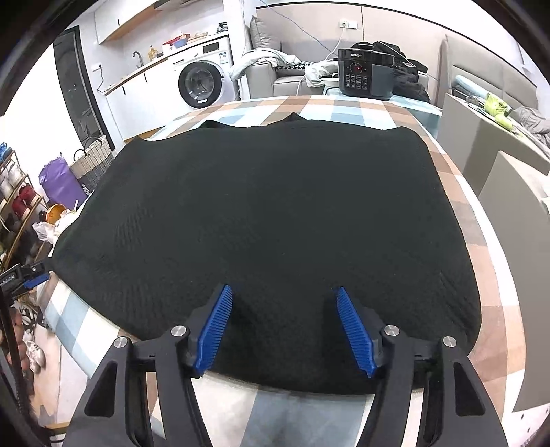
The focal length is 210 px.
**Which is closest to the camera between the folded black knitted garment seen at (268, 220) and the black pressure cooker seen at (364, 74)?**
The folded black knitted garment is closer to the camera.

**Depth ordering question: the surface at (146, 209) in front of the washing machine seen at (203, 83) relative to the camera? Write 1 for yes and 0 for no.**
1

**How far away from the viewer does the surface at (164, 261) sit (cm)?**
The depth is 16.2 centimetres.

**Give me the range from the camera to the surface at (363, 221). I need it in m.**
It's about 0.167 metres away.

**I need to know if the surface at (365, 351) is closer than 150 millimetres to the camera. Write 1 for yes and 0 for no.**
1

